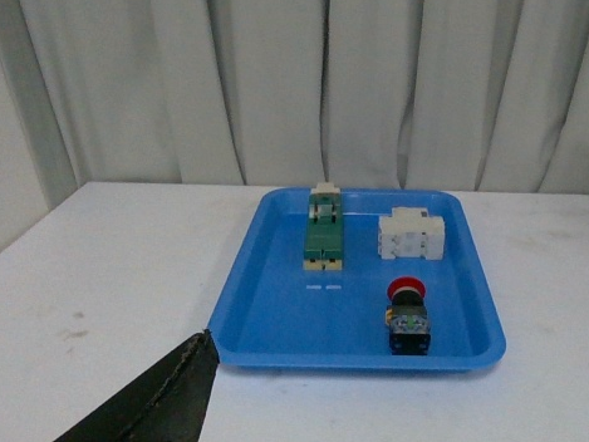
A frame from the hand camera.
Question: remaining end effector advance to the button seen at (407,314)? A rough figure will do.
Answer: 11 inches.

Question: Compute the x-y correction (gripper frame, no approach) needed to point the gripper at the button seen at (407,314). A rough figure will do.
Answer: 1 inch right, 9 inches down.

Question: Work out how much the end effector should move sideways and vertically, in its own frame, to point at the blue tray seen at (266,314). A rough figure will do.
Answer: 4 inches left, 10 inches down.

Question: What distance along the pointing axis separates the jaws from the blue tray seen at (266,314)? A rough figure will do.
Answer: 13 inches.

